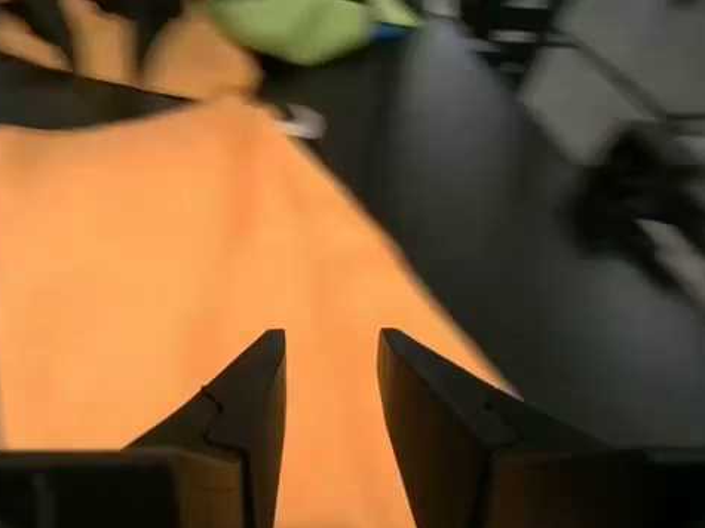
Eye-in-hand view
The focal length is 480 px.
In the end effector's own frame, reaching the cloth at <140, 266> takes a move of 3 inches left, 1 inch down and 5 inches forward.
